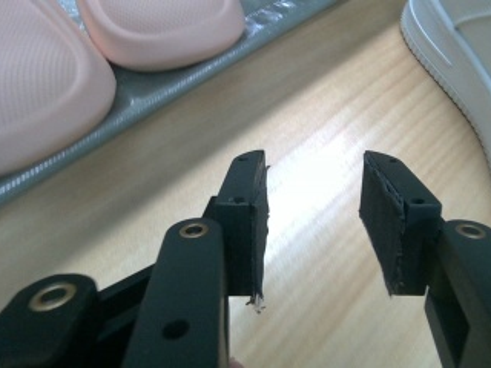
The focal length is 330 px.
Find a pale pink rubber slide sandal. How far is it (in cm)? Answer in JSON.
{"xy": [154, 36], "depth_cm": 17.1}
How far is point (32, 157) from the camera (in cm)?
14.3
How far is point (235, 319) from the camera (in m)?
0.14
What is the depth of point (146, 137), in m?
0.18
